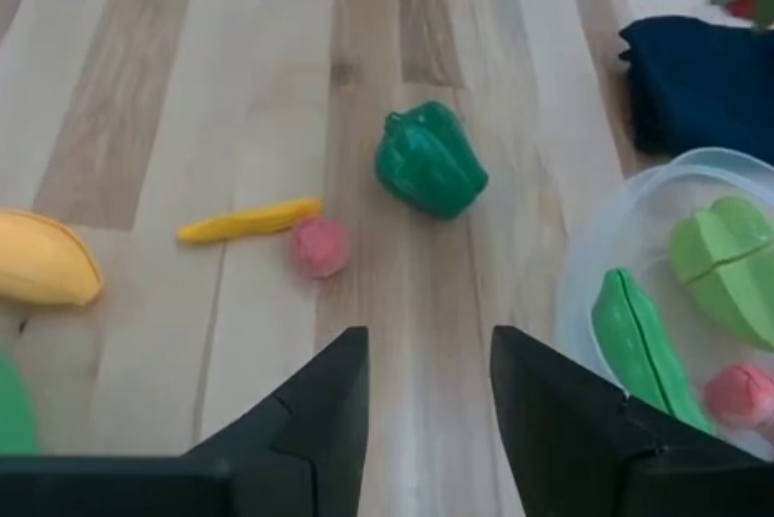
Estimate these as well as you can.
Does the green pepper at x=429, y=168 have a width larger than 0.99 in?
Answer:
Yes.
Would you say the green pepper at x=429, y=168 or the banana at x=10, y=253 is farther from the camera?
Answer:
The green pepper.
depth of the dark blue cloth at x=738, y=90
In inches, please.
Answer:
13.9 in.
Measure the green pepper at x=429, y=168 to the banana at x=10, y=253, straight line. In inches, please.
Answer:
6.9 in.
